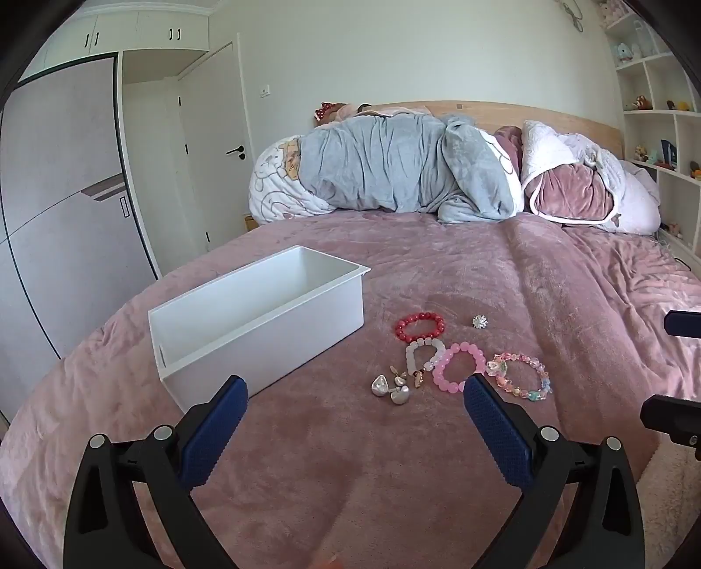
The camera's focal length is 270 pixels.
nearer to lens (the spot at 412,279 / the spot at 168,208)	spot at 412,279
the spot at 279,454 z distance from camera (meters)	0.225
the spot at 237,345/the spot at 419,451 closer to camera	spot at 419,451
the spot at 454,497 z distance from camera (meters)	0.161
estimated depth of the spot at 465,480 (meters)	0.171
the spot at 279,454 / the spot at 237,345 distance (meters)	0.119
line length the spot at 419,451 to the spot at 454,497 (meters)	0.056
